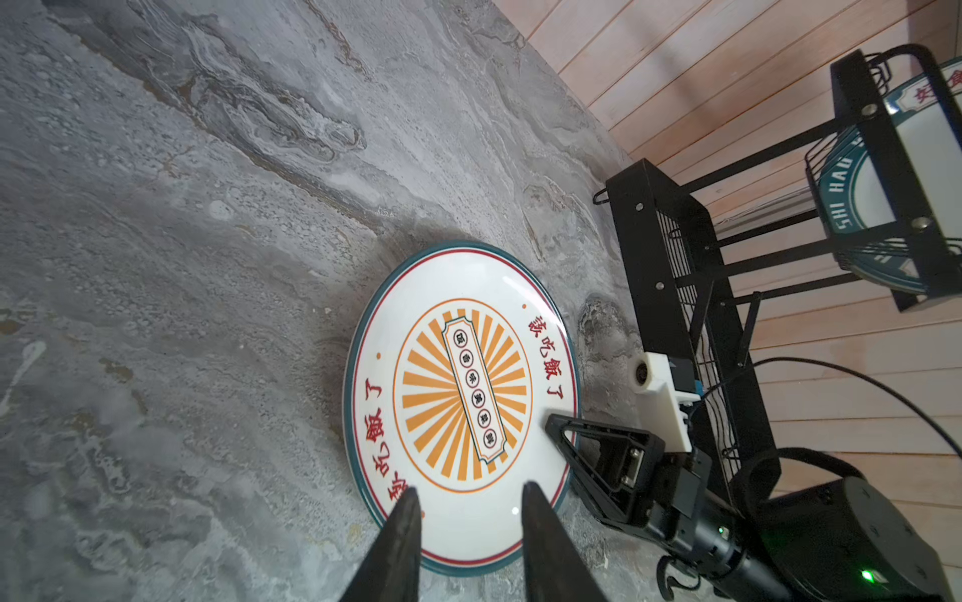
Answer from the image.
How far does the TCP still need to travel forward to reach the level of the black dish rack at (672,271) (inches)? 11.5in.
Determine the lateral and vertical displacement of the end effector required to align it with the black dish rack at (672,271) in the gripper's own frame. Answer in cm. Right by 22.9cm, then down by 4.5cm.
